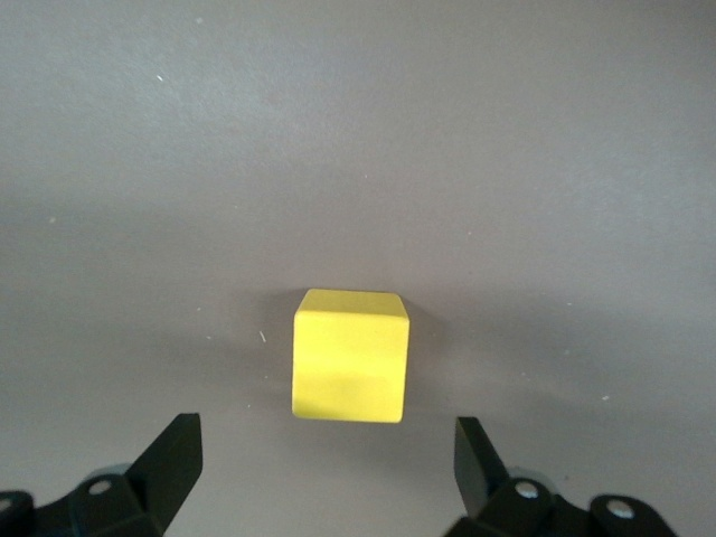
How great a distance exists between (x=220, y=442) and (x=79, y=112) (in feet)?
0.63

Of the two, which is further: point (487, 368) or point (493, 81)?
point (487, 368)

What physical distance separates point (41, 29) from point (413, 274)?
0.22 m

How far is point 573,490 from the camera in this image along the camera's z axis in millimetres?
248

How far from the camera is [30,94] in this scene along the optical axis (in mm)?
219

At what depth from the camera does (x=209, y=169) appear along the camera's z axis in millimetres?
223

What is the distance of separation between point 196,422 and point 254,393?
0.320ft

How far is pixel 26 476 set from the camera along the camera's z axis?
0.25 meters

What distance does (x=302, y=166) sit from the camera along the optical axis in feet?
0.73

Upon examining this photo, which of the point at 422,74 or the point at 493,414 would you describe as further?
the point at 493,414

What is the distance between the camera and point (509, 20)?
0.21m

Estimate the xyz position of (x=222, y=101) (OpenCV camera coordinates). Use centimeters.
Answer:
(-7.0, -8.5, 21.7)

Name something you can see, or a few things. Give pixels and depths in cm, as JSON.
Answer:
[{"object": "cube", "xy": [348, 355], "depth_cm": 18.5}]

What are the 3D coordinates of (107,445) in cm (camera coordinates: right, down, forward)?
(-14.7, 10.2, 25.0)

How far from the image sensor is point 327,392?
188 mm

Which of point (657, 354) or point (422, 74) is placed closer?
point (422, 74)

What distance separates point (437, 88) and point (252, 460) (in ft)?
0.74

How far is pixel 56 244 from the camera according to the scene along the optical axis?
23.1cm
